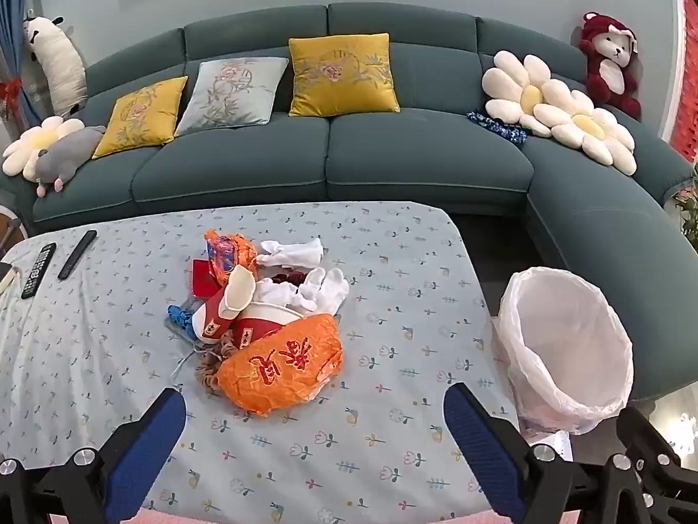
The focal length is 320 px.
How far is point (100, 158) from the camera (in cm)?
113.1
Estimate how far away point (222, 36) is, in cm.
112.3
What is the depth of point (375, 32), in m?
1.069
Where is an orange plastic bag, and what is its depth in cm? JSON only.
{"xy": [283, 370], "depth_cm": 33.9}
